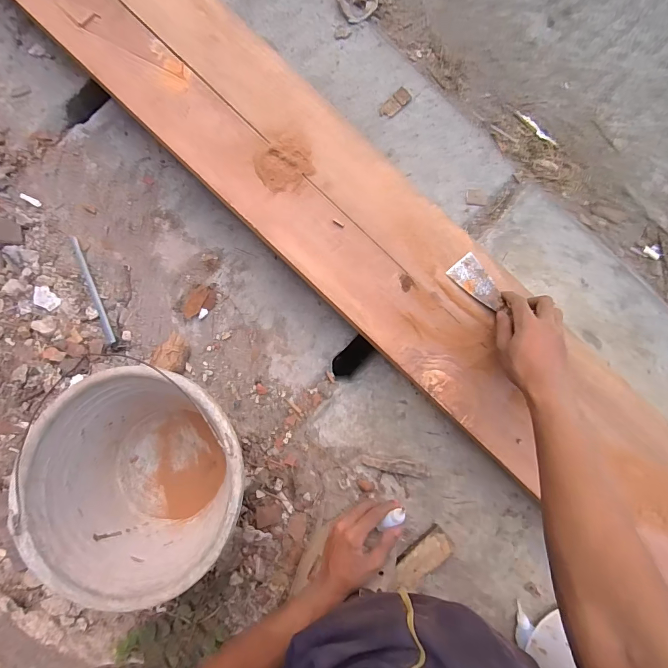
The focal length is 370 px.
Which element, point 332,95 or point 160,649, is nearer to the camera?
point 160,649

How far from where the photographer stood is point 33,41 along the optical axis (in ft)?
2.04

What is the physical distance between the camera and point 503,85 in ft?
2.12

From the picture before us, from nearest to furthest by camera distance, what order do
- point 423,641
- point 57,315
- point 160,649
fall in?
point 423,641 → point 160,649 → point 57,315

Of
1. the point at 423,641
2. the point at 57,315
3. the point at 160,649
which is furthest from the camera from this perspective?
the point at 57,315

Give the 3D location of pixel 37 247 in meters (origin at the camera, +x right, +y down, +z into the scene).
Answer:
(-0.479, -0.140, 0.598)

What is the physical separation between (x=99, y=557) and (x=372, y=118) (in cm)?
74.8

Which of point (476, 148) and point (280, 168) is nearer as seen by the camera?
point (280, 168)

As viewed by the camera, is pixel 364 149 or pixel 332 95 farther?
pixel 332 95

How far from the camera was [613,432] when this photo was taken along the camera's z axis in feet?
1.77

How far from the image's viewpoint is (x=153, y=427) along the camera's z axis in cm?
59.0

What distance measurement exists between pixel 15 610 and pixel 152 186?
65.1 centimetres

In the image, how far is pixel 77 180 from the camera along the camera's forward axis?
616 millimetres

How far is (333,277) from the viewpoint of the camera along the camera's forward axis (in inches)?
21.09

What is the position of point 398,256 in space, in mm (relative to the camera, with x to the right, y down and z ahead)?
(93, -113, 537)

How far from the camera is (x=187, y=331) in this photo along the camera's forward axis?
2.001 feet

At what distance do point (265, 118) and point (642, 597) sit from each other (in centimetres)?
66.4

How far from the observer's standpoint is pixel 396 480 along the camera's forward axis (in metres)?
0.60

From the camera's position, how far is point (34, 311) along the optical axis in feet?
1.95

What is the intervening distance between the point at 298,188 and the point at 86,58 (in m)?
0.36

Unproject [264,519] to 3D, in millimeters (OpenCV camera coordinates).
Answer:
(-110, 294, 588)

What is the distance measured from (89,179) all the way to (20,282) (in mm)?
200

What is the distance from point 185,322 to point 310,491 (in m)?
0.34
